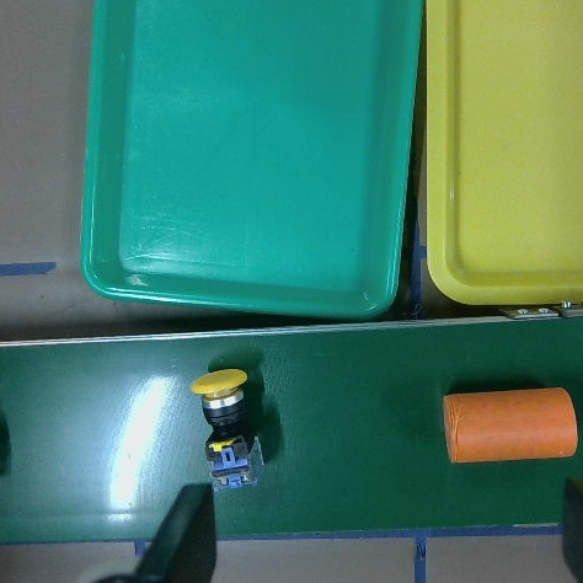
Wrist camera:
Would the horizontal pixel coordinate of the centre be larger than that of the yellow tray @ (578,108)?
no
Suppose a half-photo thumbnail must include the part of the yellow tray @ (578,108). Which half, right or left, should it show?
right
